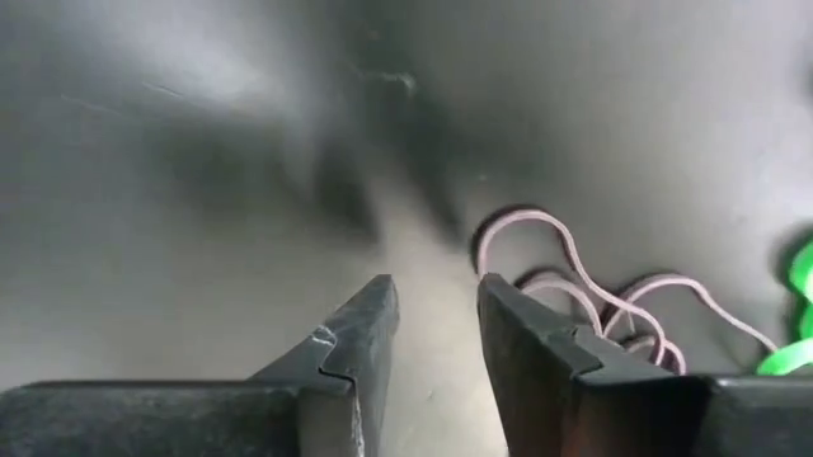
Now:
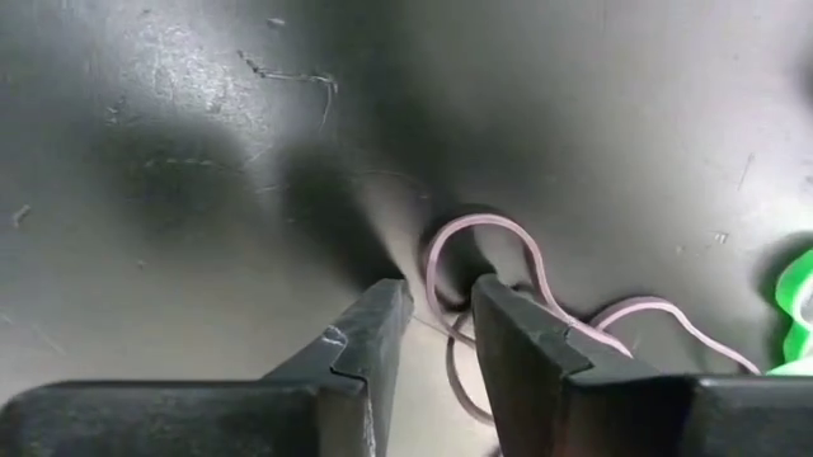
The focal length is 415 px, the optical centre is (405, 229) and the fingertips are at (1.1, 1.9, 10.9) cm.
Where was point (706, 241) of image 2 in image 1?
[723, 226]
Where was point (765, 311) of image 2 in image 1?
[781, 291]
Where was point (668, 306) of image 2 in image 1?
[692, 282]
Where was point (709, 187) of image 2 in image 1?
[725, 176]
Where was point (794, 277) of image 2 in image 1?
[807, 261]
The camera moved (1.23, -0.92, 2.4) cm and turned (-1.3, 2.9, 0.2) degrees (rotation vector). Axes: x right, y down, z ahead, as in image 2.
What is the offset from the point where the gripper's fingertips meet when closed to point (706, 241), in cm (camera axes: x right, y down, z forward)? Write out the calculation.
Same point in image 1: (723, 226)
Lens distortion: small
With the camera's turn undone = (723, 226) rotated by (1.3, -2.9, -0.2) degrees = (691, 216)
Parallax in y = 216 - 241 = -25 px
Pixels from centre = 216 - 229 = -13 px
Depth = (focal length · move down - pixels from centre · move ahead) / parallax = (415 · (-0.92) - (-13) · 2.4) / (-25) = (-381.8 - (-31.2)) / (-25) = -350.6 / (-25) = 14.0 cm
Right of the camera = (x - centre x) · depth / focal length = (706 - 405) · 14.0 / 415 = 10.2 cm
Down from the camera = (y - centre y) · depth / focal length = (241 - 229) · 14.0 / 415 = 0.4 cm
From the fingertips = (right, down, depth) - fingertips = (10.2, 0.4, 14.0) - (1.1, 1.9, 10.9) = (9.1, -1.5, 3.1) cm
Would the fingertips close on that exact spot? no
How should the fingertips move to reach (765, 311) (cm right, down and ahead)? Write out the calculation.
Same point in image 1: (781, 291)
Lens distortion: small
With the camera's turn undone = (781, 291) rotated by (1.3, -2.9, -0.2) degrees = (744, 278)
Parallax in y = 278 - 311 = -33 px
Pixels from centre = 278 - 229 = 49 px
Depth = (focal length · move down - pixels from centre · move ahead) / parallax = (415 · (-0.92) - 49 · 2.4) / (-33) = (-381.8 - 117.6) / (-33) = -499.4 / (-33) = 15.1 cm
Right of the camera ≈ 13.3 cm
Down from the camera ≈ 3.1 cm
From the fingertips = (right, down, depth) - fingertips = (13.3, 3.1, 15.1) - (1.1, 1.9, 10.9) = (12.2, 1.2, 4.2) cm
Would the fingertips close on that exact spot? no
